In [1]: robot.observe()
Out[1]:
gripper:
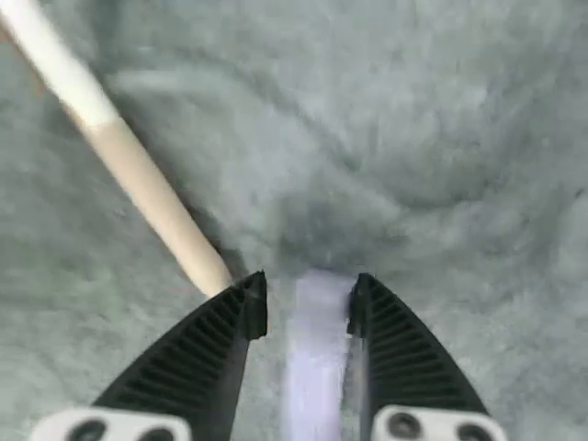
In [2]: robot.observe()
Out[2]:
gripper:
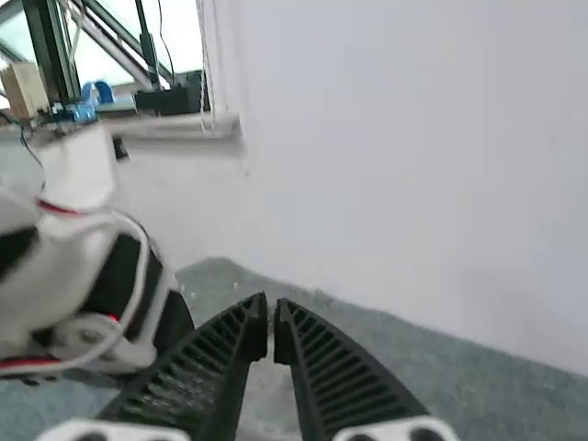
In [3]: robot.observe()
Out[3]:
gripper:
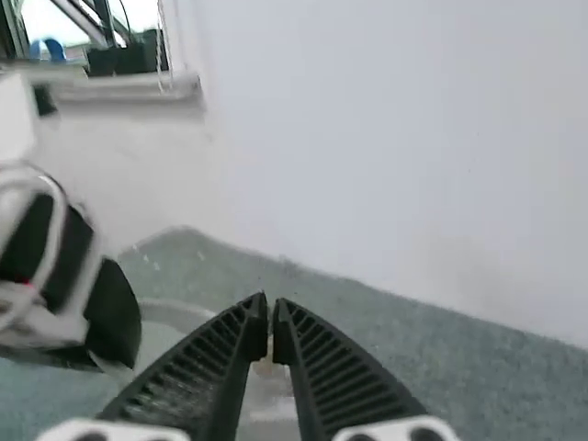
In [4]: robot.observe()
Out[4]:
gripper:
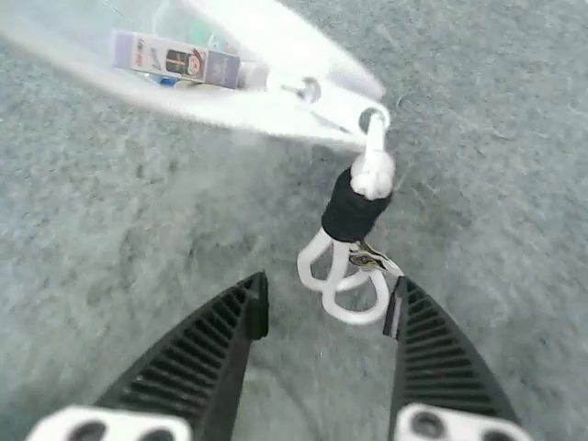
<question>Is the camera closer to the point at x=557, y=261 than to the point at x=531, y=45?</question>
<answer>Yes</answer>
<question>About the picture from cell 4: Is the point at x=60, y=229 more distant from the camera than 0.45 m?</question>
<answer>No</answer>
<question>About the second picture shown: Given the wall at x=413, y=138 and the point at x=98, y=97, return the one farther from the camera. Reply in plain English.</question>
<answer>Of the wall at x=413, y=138 and the point at x=98, y=97, the more distant from the viewpoint is the point at x=98, y=97.</answer>
